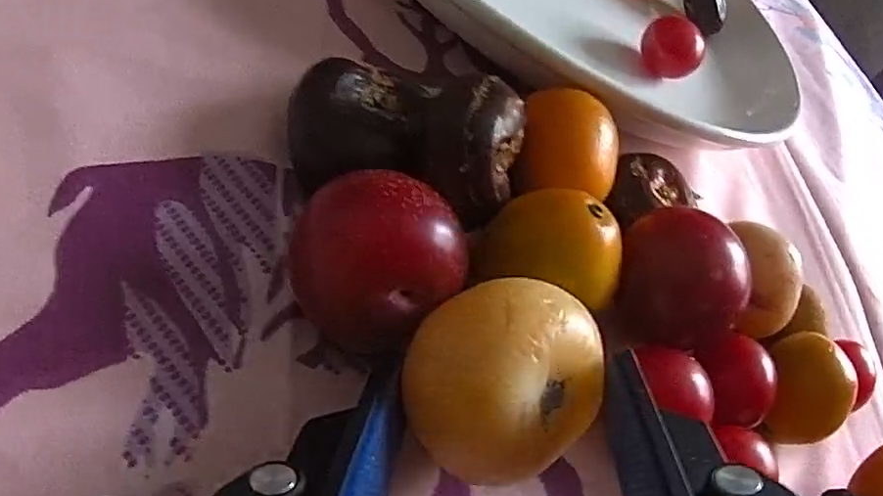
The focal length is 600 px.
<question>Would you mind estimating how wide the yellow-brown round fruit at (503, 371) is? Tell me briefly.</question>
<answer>I'd put it at 4.2 centimeters.</answer>
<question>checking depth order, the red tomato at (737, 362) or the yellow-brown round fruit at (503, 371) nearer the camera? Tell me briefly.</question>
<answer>The yellow-brown round fruit is closer to the camera.</answer>
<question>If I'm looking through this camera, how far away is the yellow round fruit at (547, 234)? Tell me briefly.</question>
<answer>The yellow round fruit at (547, 234) sits about 14.1 centimeters away.</answer>
